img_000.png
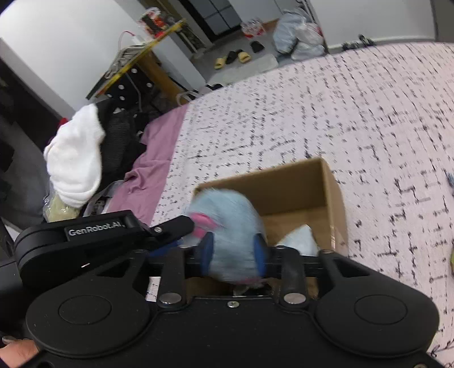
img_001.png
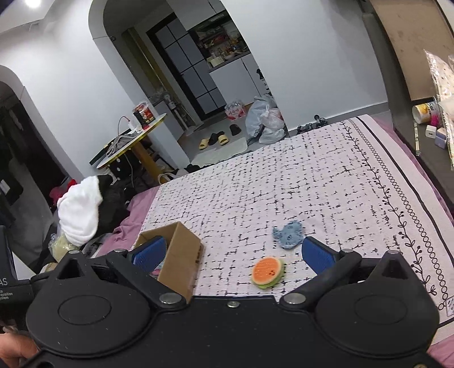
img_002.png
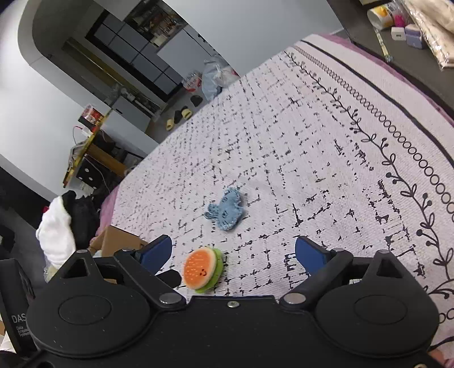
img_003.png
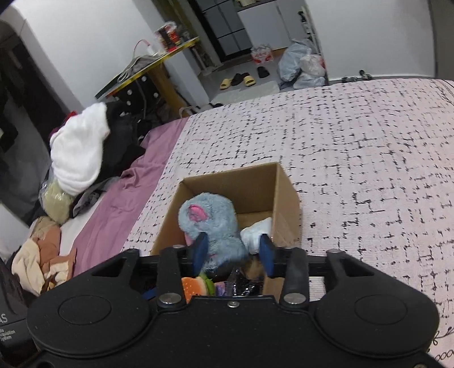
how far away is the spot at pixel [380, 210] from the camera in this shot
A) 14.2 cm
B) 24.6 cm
B
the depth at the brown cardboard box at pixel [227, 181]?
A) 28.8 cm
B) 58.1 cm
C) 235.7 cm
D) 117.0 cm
A
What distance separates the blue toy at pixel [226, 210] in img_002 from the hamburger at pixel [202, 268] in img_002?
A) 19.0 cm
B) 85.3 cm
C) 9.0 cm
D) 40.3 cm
C
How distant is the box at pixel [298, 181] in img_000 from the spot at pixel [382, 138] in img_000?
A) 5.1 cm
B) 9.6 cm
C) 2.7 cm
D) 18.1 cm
D
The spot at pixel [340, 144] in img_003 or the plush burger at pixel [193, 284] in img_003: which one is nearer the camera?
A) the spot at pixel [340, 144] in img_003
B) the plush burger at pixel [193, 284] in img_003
B
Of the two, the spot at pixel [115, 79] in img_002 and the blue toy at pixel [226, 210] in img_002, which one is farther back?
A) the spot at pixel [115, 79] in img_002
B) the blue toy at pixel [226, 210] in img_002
A
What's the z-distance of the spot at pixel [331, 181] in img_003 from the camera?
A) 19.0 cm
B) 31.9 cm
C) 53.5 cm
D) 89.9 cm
B
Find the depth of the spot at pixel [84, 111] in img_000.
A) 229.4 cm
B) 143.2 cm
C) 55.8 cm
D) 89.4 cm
C
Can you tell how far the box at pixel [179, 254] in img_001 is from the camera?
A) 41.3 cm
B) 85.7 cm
A
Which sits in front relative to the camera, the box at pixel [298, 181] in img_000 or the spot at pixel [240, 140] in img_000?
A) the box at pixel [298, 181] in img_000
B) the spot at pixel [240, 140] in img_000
A
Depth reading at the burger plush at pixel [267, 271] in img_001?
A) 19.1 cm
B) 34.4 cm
B
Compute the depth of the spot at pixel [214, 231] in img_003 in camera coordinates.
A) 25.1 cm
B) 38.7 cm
A
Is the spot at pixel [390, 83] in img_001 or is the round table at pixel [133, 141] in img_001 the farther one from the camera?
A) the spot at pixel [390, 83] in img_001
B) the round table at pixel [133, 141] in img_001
B
